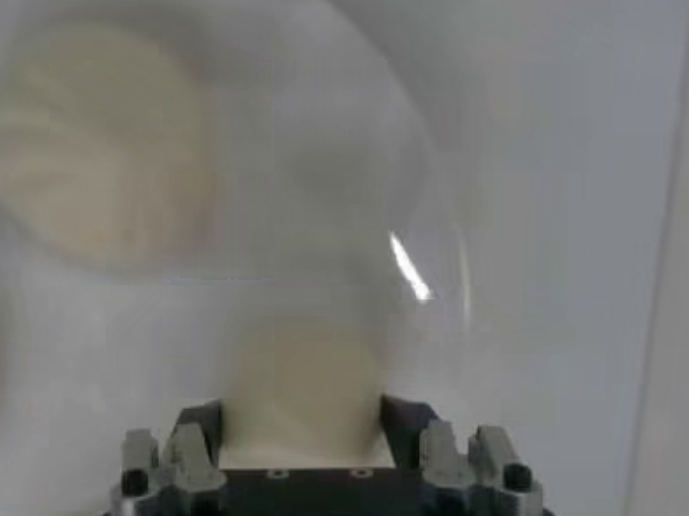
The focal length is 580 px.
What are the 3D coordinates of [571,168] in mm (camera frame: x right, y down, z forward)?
(118, -47, 321)

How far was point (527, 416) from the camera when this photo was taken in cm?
32.0

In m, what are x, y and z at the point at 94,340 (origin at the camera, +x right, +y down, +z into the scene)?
(-0.099, 0.032, 0.218)

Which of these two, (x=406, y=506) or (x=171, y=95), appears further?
(x=171, y=95)

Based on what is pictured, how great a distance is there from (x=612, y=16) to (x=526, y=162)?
94 millimetres

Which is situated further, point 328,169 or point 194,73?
point 328,169

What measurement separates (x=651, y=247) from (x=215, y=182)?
0.256 meters

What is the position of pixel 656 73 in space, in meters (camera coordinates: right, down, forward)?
(0.169, -0.101, 0.342)

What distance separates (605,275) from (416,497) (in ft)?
0.741

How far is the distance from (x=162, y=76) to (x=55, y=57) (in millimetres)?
38

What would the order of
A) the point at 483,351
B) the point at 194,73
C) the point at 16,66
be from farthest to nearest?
1. the point at 483,351
2. the point at 194,73
3. the point at 16,66

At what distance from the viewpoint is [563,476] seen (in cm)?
33.6

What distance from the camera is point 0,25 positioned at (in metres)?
0.188

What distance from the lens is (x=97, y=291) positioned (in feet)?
0.712

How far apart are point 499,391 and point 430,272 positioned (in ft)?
0.281

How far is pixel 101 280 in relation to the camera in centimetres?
21.7

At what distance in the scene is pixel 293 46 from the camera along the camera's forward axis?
0.748ft

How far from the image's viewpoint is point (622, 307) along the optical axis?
0.345 meters

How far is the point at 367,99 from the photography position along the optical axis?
0.788 feet

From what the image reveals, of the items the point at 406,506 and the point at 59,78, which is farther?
the point at 59,78

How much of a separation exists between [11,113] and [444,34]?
7.60 inches

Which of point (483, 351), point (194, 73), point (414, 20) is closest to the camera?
point (194, 73)

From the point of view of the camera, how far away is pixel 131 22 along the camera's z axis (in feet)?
0.679
